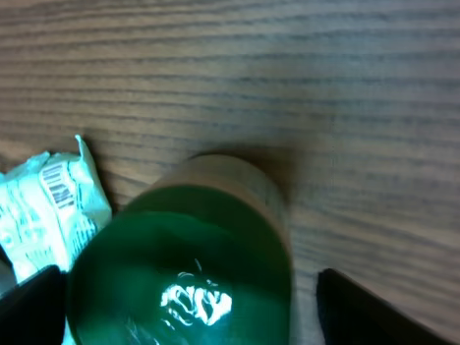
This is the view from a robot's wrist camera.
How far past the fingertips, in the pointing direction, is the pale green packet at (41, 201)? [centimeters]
7.4
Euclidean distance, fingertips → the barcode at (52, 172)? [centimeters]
10.8
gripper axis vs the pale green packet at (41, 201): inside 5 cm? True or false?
false
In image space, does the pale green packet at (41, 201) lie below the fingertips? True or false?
false
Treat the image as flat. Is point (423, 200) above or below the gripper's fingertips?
above
